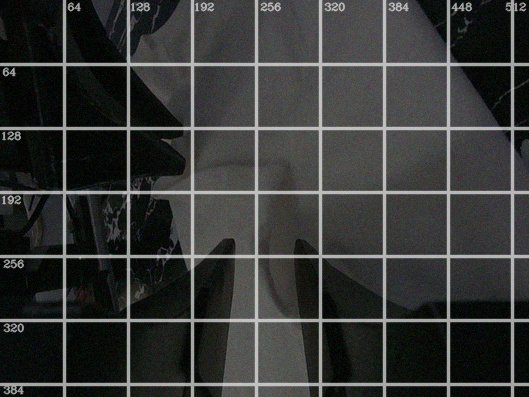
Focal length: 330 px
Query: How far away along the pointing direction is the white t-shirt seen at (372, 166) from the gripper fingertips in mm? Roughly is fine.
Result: 25 millimetres
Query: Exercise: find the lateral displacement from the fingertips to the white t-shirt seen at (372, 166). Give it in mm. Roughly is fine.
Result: right 49 millimetres
